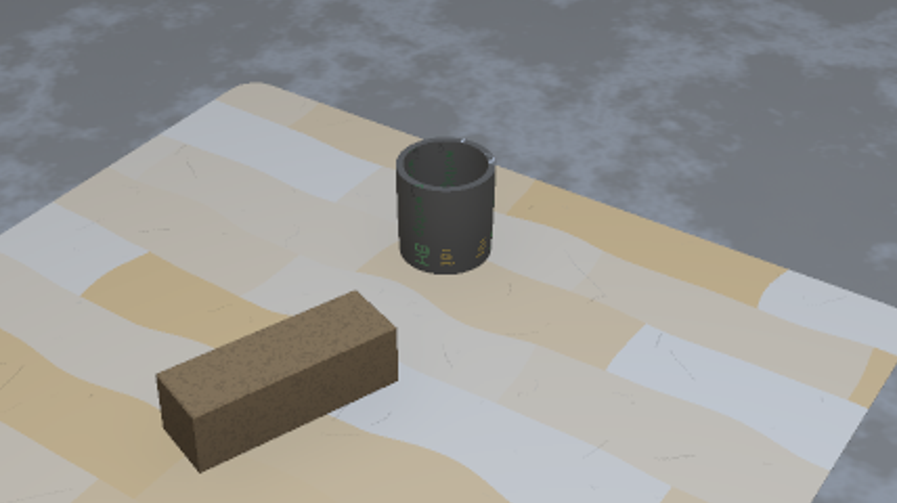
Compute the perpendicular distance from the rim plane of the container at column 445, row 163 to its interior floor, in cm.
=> 4.7
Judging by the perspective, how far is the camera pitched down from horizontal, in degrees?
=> 36
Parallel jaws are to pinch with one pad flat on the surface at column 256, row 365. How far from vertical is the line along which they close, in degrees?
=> 0
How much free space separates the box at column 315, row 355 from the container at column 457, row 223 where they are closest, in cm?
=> 6.2
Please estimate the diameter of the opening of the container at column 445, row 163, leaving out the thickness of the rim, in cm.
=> 4.2
